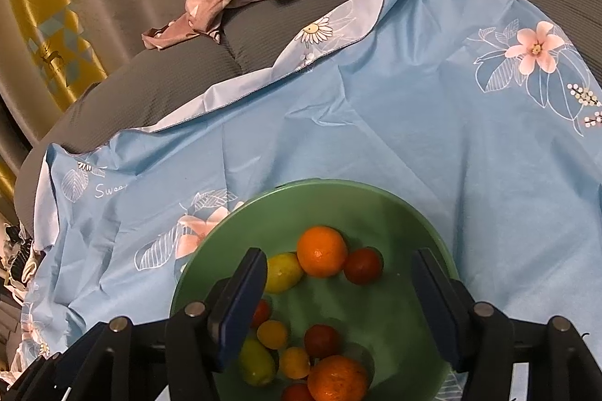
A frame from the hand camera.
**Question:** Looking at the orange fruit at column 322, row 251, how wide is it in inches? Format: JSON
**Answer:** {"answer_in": 1.7}

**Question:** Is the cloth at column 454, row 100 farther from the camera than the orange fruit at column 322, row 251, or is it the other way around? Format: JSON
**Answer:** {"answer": "cloth"}

